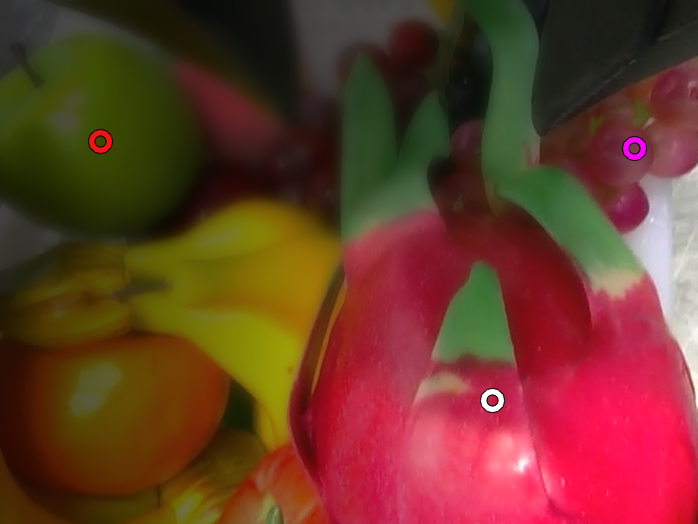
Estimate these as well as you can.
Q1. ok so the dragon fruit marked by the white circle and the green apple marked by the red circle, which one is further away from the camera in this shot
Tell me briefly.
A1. That would be the green apple.

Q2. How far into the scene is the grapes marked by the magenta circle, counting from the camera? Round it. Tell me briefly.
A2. Close to 16cm.

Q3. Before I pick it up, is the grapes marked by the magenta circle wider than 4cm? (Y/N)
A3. N.

